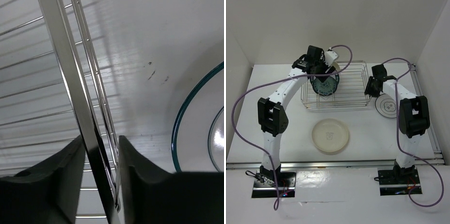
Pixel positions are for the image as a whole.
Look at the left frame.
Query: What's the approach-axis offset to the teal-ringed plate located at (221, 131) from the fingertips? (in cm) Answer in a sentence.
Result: The approach depth from the fingertips to the teal-ringed plate located at (221, 131) is about 2.2 cm.
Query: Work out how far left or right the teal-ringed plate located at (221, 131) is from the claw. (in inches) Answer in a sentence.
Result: Laterally, the teal-ringed plate located at (221, 131) lies away from the gripper tips by 4.4 in to the right.
